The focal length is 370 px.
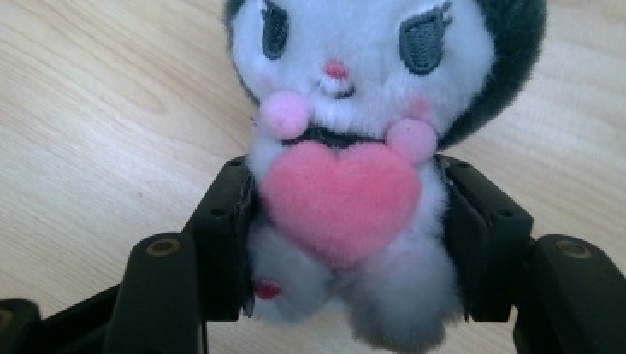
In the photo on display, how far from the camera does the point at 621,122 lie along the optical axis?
166 mm

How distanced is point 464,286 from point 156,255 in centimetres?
6.3

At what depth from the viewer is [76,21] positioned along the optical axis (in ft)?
0.551

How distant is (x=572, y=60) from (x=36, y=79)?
0.804 ft

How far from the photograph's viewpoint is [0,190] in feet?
0.572

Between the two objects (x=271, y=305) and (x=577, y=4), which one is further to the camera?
(x=577, y=4)

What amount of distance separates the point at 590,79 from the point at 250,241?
6.77 inches

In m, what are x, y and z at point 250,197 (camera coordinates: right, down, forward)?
(-0.014, 0.005, 0.086)

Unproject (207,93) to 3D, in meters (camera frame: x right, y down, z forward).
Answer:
(-0.048, -0.038, 0.169)

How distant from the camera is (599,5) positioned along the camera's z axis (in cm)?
16.3

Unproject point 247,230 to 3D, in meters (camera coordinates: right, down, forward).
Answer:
(-0.015, 0.012, 0.083)

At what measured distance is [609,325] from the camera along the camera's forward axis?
5.0 centimetres

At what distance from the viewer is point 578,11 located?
0.536 feet

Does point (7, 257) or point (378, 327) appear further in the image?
point (7, 257)

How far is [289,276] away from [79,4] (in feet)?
0.550

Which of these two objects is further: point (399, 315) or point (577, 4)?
point (577, 4)

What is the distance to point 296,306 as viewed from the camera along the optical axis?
0.270ft

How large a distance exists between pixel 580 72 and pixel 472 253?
0.140 meters

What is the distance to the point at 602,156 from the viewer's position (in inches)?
6.59

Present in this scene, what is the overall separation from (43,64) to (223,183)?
0.470 feet

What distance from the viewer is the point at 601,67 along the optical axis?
165mm
